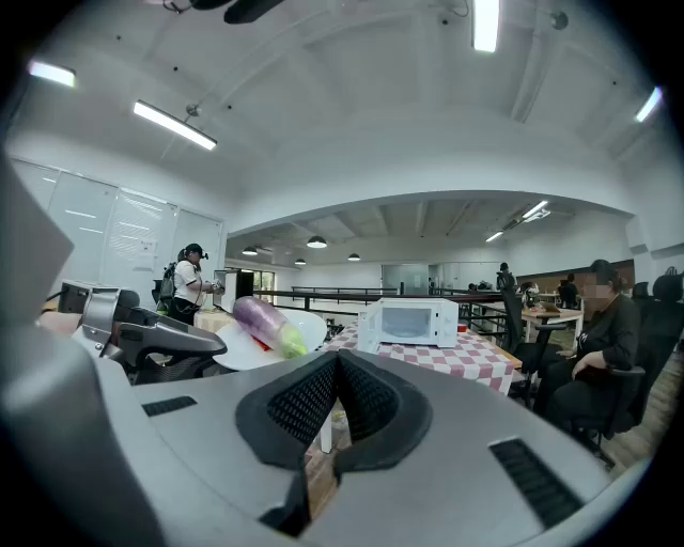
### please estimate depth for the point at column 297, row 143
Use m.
2.560 metres

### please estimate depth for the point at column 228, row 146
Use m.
2.265 metres

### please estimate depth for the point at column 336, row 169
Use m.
2.212 metres

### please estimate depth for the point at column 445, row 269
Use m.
5.842 metres

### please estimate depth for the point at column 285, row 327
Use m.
0.189 metres

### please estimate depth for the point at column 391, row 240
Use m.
6.496 metres

